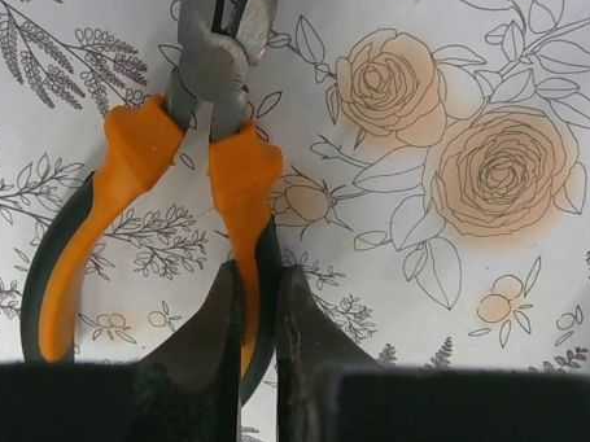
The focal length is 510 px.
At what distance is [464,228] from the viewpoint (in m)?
0.15

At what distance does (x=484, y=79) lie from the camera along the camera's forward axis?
133 mm

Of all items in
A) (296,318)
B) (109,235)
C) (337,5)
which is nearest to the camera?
(296,318)

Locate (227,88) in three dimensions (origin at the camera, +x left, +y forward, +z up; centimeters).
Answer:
(1.5, 11.4, 3.0)

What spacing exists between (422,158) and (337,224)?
29 mm

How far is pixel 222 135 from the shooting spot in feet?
0.39

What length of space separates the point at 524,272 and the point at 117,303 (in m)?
0.12

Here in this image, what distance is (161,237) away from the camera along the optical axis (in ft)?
0.48

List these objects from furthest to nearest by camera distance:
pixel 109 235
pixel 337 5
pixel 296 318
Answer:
pixel 109 235, pixel 337 5, pixel 296 318

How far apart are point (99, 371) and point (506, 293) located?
14.9 centimetres

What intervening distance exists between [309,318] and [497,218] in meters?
0.08

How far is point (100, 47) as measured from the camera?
123 mm

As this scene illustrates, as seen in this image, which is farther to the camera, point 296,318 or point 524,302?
point 524,302

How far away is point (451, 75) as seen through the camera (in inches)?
5.18

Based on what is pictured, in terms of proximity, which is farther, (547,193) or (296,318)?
(547,193)

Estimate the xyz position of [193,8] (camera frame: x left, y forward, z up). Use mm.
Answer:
(22, 108, 46)

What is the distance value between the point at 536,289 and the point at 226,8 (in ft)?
0.40

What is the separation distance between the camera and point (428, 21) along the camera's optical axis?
12.6cm

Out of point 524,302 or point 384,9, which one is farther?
point 524,302

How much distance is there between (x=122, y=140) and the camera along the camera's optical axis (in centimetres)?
11.2

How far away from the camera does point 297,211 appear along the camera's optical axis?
0.14 metres

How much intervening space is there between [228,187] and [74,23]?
0.184 ft

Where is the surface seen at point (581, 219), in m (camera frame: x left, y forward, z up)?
(-0.083, 0.151, 0.000)
